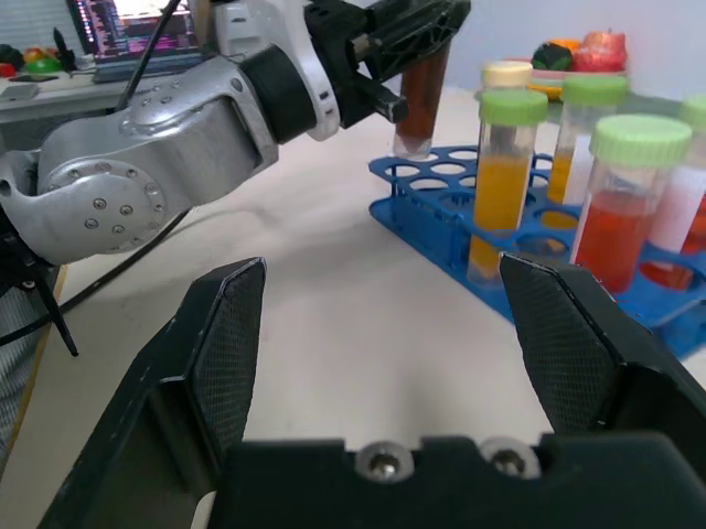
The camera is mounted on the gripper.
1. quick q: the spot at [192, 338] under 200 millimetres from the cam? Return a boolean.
True
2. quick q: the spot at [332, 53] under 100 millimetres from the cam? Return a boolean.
False
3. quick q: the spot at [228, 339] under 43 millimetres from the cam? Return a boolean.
False
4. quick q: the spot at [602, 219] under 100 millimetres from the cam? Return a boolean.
False
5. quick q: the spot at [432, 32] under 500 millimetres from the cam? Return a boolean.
True
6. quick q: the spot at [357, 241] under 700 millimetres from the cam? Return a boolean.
True
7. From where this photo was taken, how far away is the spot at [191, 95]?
197 millimetres.
